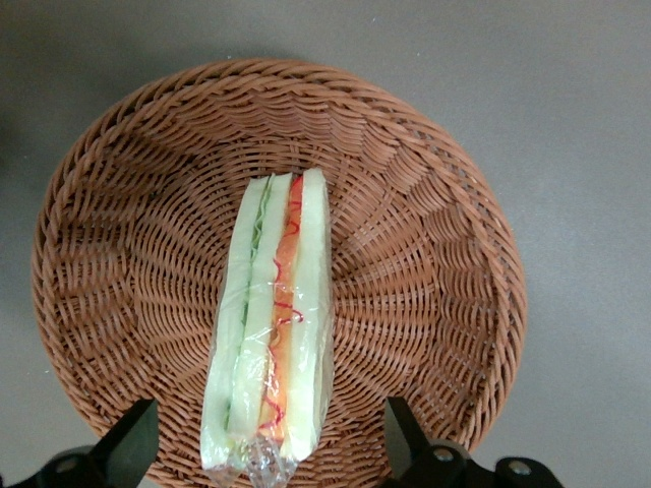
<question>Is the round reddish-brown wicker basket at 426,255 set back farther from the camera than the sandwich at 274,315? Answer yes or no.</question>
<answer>yes</answer>
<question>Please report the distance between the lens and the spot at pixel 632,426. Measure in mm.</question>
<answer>Roughly 283 mm from the viewpoint.</answer>
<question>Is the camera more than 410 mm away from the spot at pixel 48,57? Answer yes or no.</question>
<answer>no</answer>
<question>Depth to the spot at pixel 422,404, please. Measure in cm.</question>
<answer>The depth is 26.6 cm.</answer>
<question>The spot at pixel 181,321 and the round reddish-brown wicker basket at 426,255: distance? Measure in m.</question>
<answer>approx 0.177 m</answer>
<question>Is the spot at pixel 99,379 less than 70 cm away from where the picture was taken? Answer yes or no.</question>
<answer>yes</answer>
